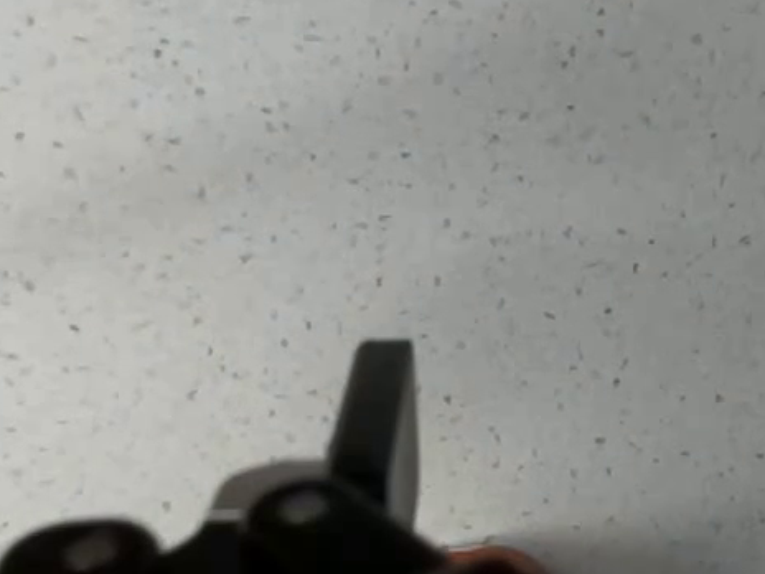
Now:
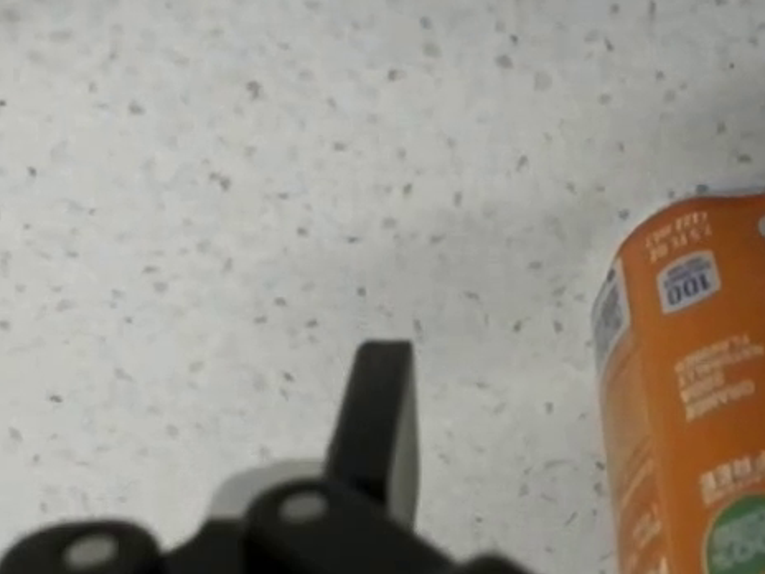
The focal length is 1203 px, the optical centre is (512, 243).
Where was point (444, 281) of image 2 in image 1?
out of view
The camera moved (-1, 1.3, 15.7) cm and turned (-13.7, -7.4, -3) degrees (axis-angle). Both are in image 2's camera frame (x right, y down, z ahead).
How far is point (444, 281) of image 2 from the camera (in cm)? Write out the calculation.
Same point in image 1: out of view, so can't triangulate
Depth by eye ≈ 23.7 cm
